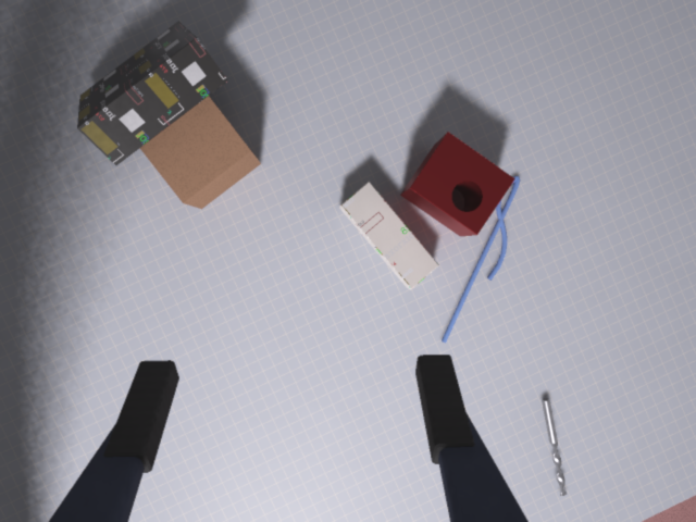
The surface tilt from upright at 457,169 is 90°.
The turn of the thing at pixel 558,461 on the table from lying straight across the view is 79°.
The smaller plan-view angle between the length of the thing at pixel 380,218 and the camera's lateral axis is 50°.
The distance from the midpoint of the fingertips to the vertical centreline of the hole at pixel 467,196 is 13.4 cm.
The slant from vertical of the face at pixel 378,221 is 90°.
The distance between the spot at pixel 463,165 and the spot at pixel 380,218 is 7.4 cm.
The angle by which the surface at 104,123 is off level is 37°.
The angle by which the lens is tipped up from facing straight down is 3°.
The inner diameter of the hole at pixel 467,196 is 2.3 cm.
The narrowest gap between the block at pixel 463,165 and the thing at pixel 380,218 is 1.6 cm.
